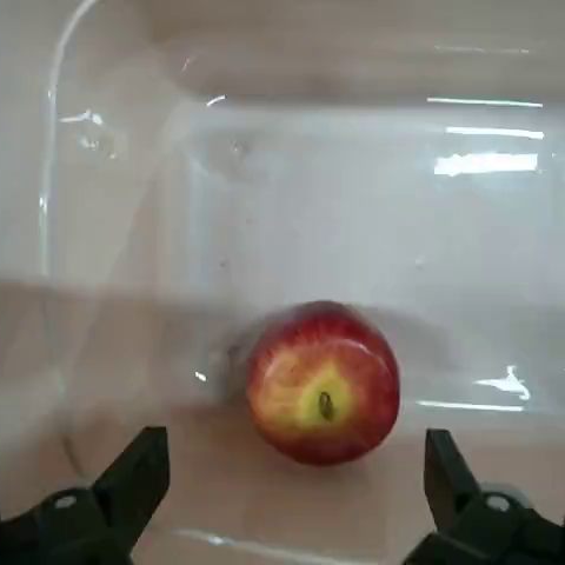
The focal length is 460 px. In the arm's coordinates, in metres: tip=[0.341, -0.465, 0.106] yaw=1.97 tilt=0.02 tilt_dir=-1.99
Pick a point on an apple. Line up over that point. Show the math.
Apple: pixel (325, 383)
Where the gripper would land: (307, 391)
Offset right in the picture ≈ 0.008 m
Offset up in the picture ≈ 0.004 m
Picture right, in the arm's axes = (cos(yaw), sin(yaw)) = (cos(1.97), sin(1.97)) = (-0.389, 0.921)
Picture up, in the arm's axes = (-sin(yaw), cos(yaw)) = (-0.921, -0.389)
Move = offset right × picture right + offset up × picture up = 0.008 × (-0.389, 0.921) + 0.004 × (-0.921, -0.389) = (-0.007, 0.006) m
New position = tip + move = (0.341, -0.465) + (-0.007, 0.006) = (0.334, -0.459) m
Length of the move = √((-0.007)² + 0.006²) = 0.009 m
Lined up before moving (within 0.02 m)? 0.009 < 0.02, so yes
